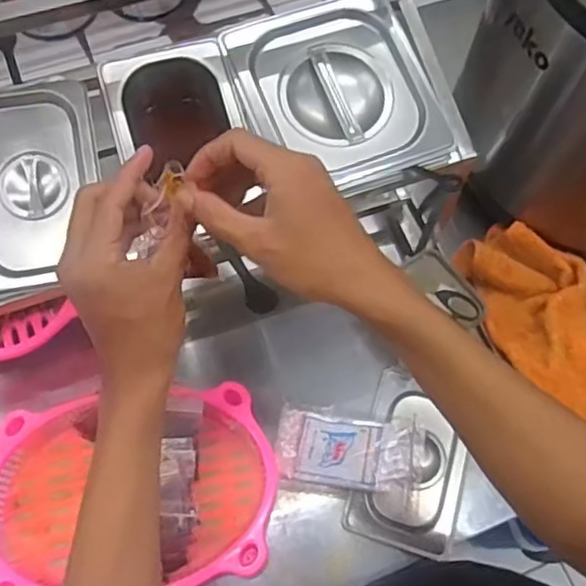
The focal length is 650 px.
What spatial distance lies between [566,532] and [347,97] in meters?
0.390

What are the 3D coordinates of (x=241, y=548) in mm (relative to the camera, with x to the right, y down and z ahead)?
(-49, 245, 630)

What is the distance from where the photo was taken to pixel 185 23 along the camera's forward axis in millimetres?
2157

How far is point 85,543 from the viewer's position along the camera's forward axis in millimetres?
391

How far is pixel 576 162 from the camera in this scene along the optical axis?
0.729 meters

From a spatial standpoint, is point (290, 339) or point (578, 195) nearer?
point (578, 195)

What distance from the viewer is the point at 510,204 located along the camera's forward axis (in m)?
0.785

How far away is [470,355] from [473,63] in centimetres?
52.9

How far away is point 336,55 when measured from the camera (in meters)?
0.595

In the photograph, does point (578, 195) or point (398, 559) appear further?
point (578, 195)

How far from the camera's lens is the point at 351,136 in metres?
0.576

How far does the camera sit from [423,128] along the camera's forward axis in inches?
22.61

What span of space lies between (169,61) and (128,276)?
0.264 m

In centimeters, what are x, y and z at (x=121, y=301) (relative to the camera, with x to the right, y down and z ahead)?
(-10.2, 0.5, 38.7)

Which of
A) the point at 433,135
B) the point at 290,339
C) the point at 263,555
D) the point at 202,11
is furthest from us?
the point at 202,11

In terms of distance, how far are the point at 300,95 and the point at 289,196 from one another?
24.7 cm

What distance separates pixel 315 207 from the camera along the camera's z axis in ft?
1.249

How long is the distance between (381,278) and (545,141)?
44.8 cm

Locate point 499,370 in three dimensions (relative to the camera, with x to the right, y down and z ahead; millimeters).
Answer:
(124, 46, 391)

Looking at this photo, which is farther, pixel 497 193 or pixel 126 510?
pixel 497 193

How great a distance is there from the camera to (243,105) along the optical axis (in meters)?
0.569

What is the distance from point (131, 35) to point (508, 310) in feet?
5.834

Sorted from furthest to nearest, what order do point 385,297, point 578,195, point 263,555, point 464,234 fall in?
point 464,234, point 578,195, point 263,555, point 385,297
